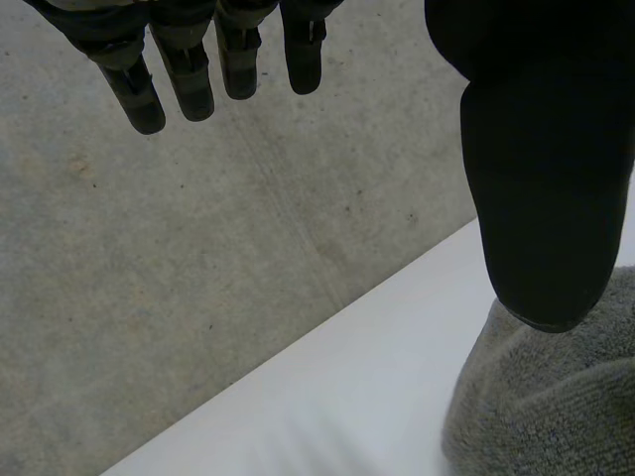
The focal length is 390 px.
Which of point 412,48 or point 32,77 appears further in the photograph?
point 412,48

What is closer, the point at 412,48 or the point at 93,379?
the point at 93,379

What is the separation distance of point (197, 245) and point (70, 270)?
0.593ft

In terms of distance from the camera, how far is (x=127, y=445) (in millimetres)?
584

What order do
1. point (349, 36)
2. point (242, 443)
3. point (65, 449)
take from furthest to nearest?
point (349, 36)
point (65, 449)
point (242, 443)

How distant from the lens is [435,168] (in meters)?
0.777

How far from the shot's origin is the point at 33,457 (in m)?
0.544

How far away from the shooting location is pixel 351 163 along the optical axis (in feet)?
2.340

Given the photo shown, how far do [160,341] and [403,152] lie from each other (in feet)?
1.790

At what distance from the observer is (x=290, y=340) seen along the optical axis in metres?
0.671

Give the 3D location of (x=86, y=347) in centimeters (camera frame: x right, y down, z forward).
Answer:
(-34.0, 15.6, 56.6)

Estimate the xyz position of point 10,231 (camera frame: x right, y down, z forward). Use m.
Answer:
(-0.427, -0.013, 0.535)

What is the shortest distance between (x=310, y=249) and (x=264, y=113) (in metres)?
0.244

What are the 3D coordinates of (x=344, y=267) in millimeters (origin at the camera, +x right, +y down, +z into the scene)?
(48, 47, 708)

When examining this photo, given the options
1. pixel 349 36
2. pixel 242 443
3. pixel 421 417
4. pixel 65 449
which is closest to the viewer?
pixel 421 417

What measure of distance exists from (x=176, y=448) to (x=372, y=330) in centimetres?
32.1

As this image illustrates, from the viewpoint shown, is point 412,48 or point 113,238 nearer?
point 113,238

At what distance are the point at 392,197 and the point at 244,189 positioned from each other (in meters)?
0.281

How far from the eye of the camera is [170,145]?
23.85 inches

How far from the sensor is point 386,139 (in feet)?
2.424

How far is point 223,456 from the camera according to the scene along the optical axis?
1.529ft

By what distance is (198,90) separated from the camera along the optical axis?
0.181 metres

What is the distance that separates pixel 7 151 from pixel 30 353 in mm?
284
